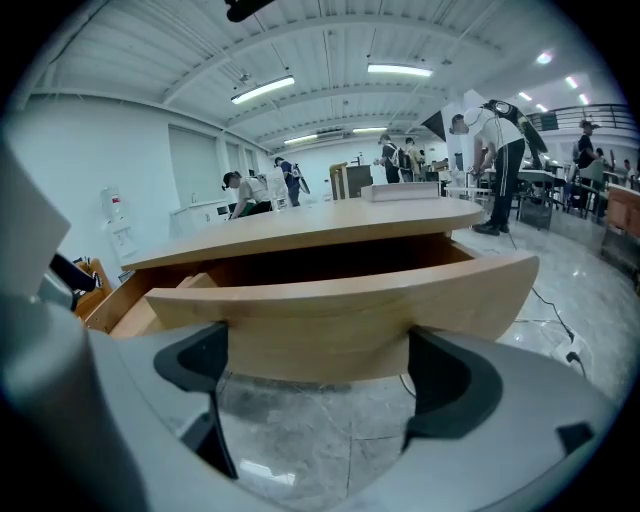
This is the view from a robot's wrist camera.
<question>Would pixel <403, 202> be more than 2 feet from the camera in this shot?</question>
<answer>No</answer>
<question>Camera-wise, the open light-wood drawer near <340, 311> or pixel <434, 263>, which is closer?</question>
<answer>The open light-wood drawer near <340, 311></answer>
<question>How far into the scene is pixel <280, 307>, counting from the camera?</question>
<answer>0.2 feet</answer>
